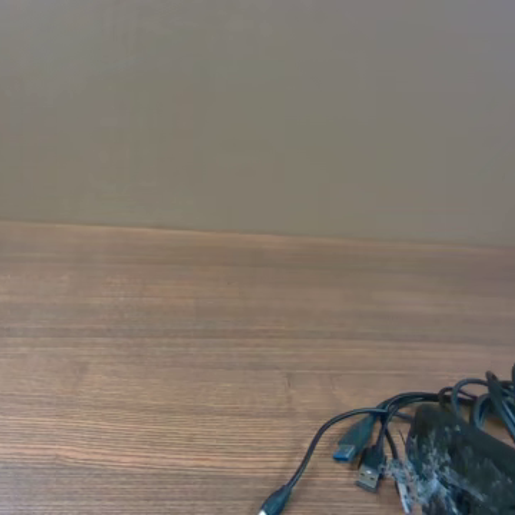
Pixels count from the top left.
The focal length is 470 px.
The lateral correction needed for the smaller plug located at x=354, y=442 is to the right.
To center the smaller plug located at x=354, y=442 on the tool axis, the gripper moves 109 mm to the right and 177 mm down.
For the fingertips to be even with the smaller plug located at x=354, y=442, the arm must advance 155 mm.
